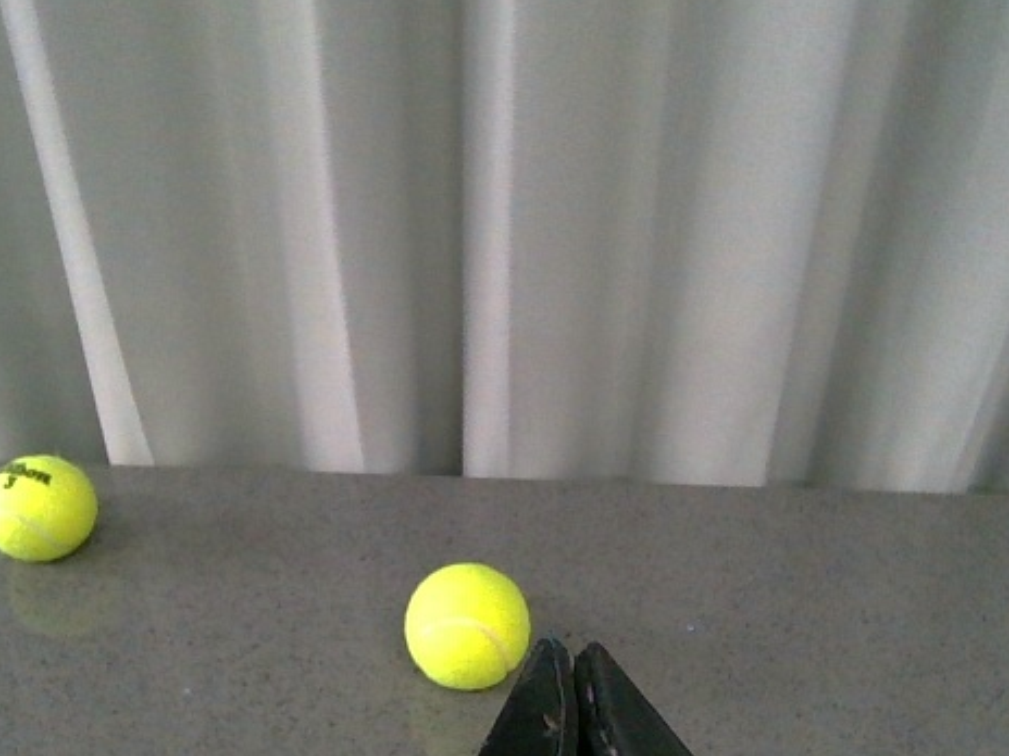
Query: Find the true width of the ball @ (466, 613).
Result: 6.6 centimeters
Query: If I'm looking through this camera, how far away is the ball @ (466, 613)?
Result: 45.2 centimeters
